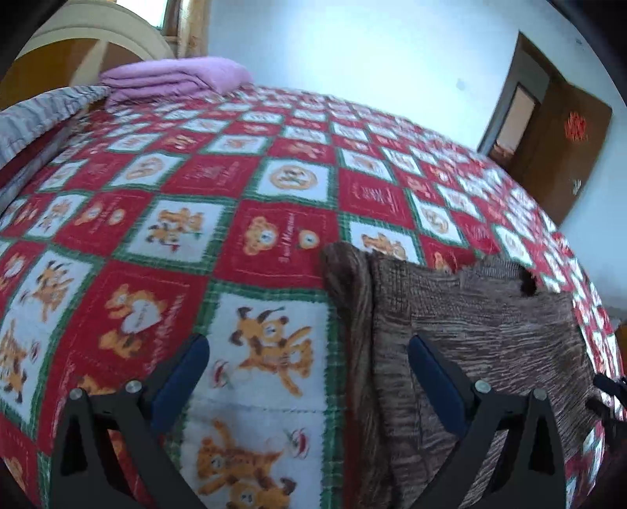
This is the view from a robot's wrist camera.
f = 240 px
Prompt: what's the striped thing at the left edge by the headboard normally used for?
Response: Resting your head on in bed

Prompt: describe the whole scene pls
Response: A bedroom seen through a wide-angle lens, with a bed covered in a red, white and green patchwork-print spread of cartoon animals. A grayish-brown knit garment lies on the bed near the black gripper jaws, and a folded purple blanket and a striped pillow are near the headboard. A brown door with a red decoration stands open in the pale wall at the back.

Prompt: How far is the brown knitted garment at (470, 333) from where the picture was taken? No need to be exact.
Response: 16 centimetres

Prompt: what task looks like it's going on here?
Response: Probably handling or folding a garment on a bed

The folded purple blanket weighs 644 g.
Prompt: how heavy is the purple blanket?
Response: 644 g

Prompt: Estimate depth: the point at (370, 428). No need to be exact.
Response: 10 centimetres

